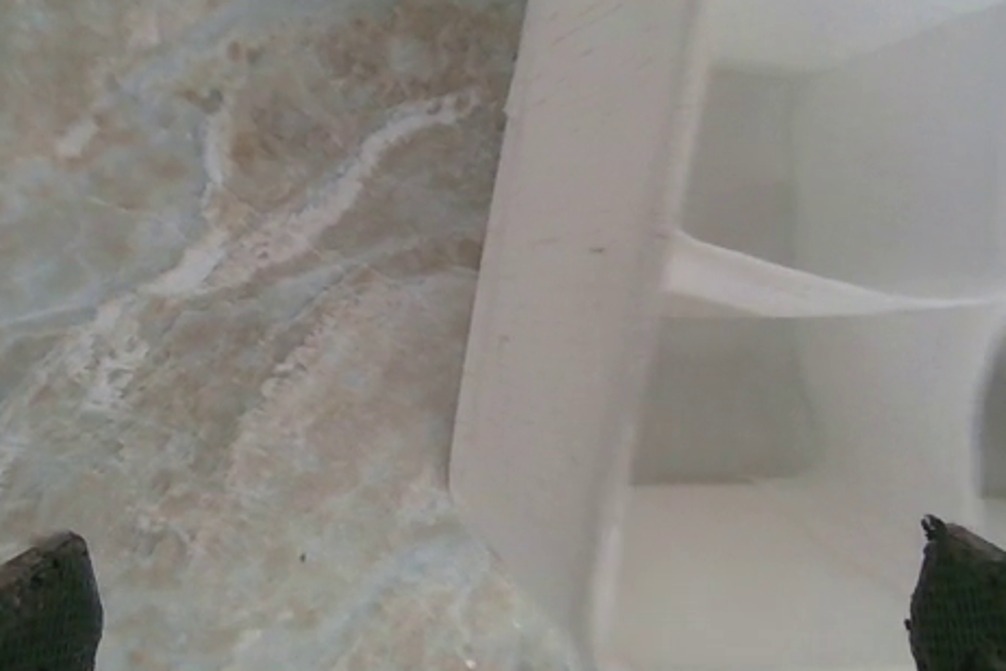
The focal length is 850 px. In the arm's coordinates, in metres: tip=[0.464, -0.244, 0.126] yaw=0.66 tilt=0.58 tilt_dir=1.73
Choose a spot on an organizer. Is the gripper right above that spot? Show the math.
Organizer: pixel (737, 185)
Spot straight below the gripper: (356, 431)
Gap right in the picture ≈ 0.103 m
Gap up in the picture ≈ 0.063 m
Picture right, in the arm's axes = (cos(yaw), sin(yaw)) = (cos(0.66), sin(0.66)) = (0.790, 0.613)
Picture up, in the arm's axes = (-sin(yaw), cos(yaw)) = (-0.613, 0.790)
Move = gap right × picture right + gap up × picture up = 0.103 × (0.790, 0.613) + 0.063 × (-0.613, 0.790) = (0.043, 0.113) m
Target = tip + move = (0.464, -0.244) + (0.043, 0.113) = (0.507, -0.131) m
Length of the move = √(0.043² + 0.113²) = 0.121 m
Lined up (within 0.02 m)? 0.121 ≥ 0.02, so no
